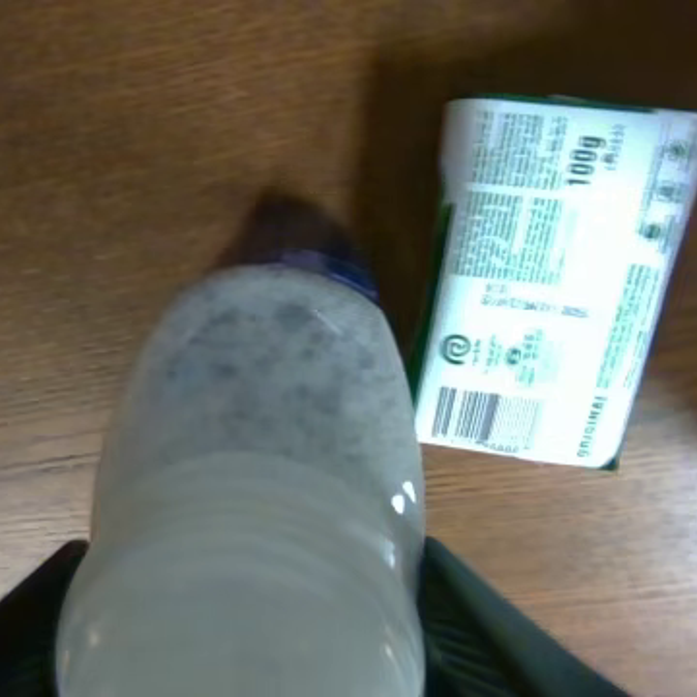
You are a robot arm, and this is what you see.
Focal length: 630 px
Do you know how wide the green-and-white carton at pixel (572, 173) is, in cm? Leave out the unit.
5

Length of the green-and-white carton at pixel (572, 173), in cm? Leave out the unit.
8

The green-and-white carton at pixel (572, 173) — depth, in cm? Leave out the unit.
14

